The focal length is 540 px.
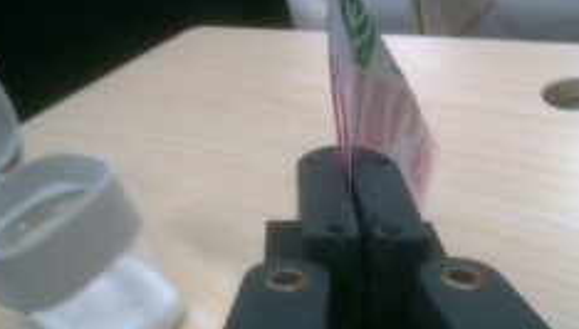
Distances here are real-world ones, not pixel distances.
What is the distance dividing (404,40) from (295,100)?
5.41 inches

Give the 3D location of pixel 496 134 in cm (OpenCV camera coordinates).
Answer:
(14.6, -2.1, 37.9)

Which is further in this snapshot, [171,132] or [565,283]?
[171,132]

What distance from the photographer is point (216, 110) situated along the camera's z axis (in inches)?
20.67

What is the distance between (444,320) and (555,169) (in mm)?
312

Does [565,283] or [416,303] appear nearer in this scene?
[416,303]

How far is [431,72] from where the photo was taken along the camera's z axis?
47.7 centimetres

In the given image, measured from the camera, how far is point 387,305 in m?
0.078

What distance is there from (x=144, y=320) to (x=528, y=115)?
0.296 metres

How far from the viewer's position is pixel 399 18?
2187 mm

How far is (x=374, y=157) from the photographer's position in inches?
4.35

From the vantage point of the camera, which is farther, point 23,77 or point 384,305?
point 23,77

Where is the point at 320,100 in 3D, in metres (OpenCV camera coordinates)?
(0.028, -0.059, 0.490)

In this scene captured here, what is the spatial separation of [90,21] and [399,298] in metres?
1.105

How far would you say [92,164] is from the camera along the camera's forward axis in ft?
0.903

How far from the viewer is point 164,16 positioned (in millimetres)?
1214

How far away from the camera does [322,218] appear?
0.084 m
